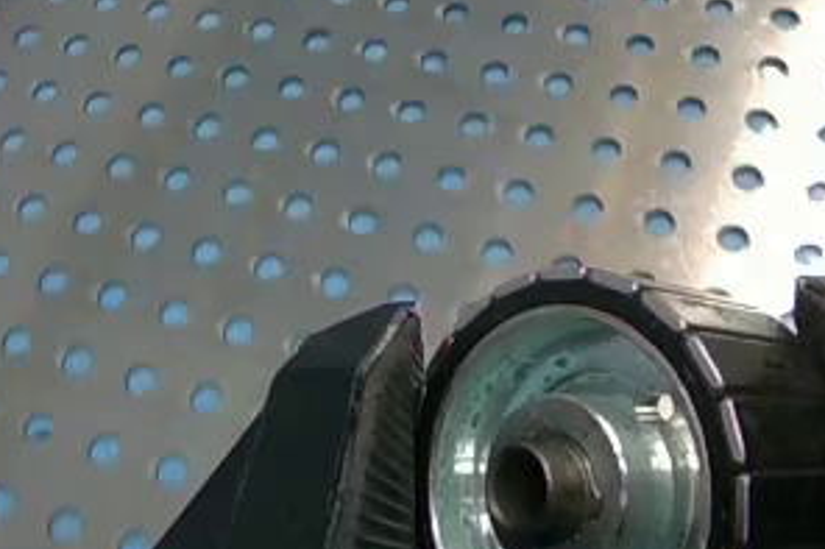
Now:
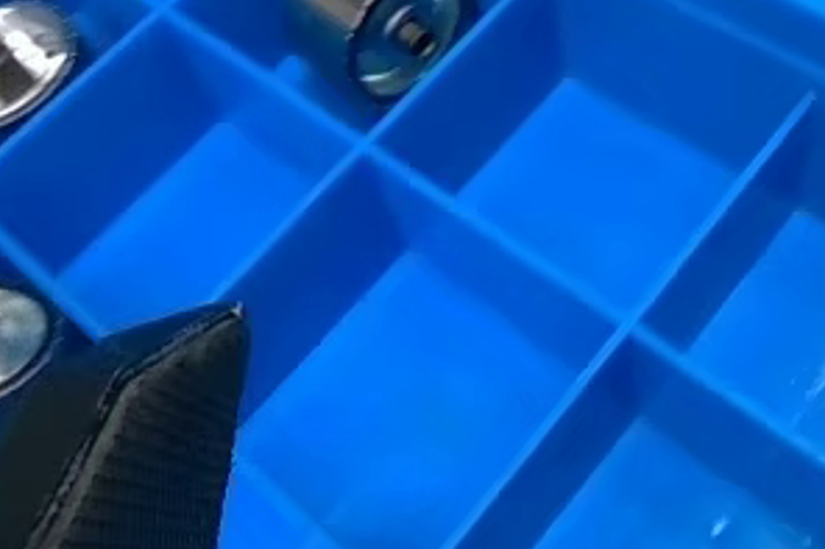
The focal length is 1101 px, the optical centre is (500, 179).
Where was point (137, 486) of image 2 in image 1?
on the gripper
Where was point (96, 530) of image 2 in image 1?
on the gripper
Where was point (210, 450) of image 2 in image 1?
on the gripper
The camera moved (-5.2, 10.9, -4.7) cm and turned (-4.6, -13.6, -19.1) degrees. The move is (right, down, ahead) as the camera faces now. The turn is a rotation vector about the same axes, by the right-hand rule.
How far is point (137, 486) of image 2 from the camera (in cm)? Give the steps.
Match in image 1: it moves with the camera, so can't triangulate
Estimated depth ≈ 7.6 cm
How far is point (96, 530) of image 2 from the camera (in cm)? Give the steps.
Match in image 1: it moves with the camera, so can't triangulate
Estimated depth ≈ 6.9 cm
